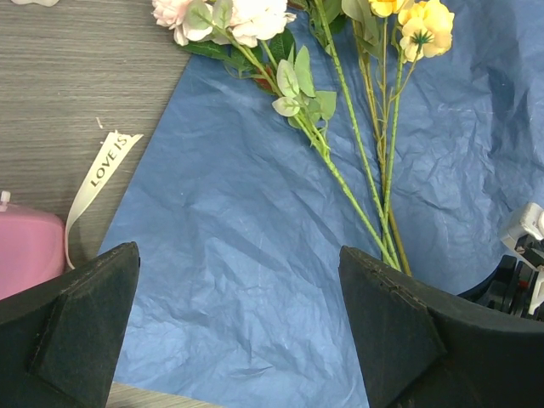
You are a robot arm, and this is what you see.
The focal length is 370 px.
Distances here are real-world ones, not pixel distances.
Input: how far apart the point at (453, 316) and the point at (70, 124)
Output: 32.0 cm
Input: I'd like the distance from the camera to the point at (172, 281).
Output: 29.5 cm
Input: What distance separates the point at (453, 316) from the camera?
Output: 7.7 cm
Input: Which one is farther, camera-wise: the point at (524, 311) or the point at (383, 168)?
Output: the point at (383, 168)
Input: how far between the point at (383, 168) and the point at (152, 63)
Output: 26.6 cm
Input: Which sits in front relative to the camera, the point at (136, 301) or the point at (152, 63)?
Output: the point at (136, 301)
Input: Work out how far the point at (70, 124) is from the camera's viewpoint.
Output: 30.0 cm
